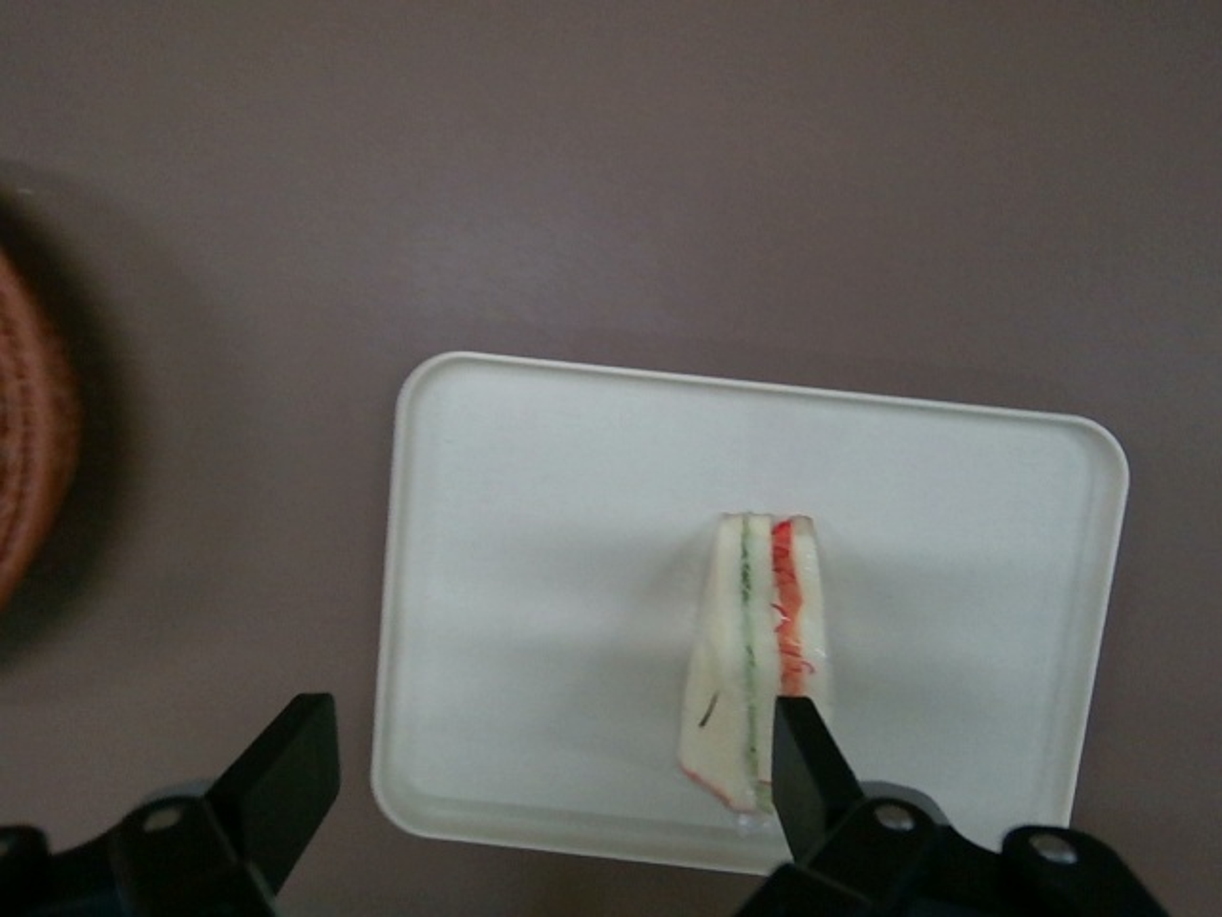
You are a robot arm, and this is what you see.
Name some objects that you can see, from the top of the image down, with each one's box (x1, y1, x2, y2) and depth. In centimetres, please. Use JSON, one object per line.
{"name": "brown woven basket", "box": [0, 250, 80, 609], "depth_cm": 33.6}
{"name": "white rectangular tray", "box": [372, 353, 1128, 873], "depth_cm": 39.6}
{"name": "sandwich", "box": [678, 514, 831, 814], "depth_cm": 35.4}

